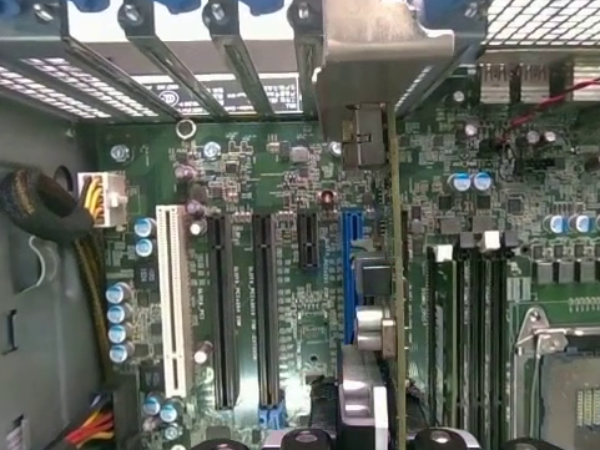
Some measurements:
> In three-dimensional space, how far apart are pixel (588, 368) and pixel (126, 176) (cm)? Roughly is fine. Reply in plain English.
About 24 cm.
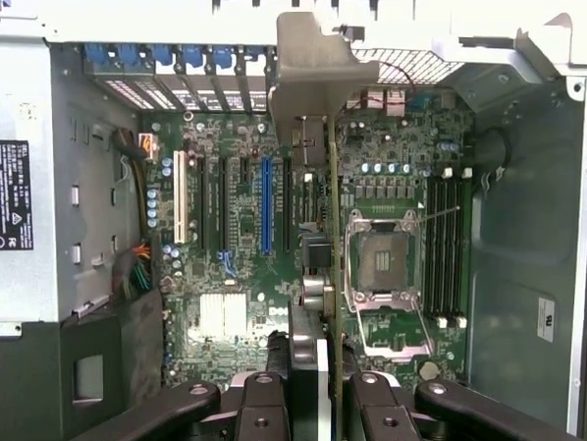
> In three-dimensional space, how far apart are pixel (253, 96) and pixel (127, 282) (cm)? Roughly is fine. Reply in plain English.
About 18 cm.
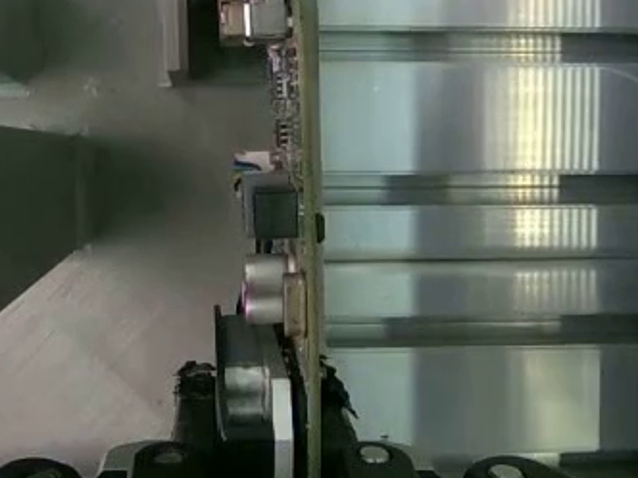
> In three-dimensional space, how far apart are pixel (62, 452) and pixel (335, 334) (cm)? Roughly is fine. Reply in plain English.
About 8 cm.
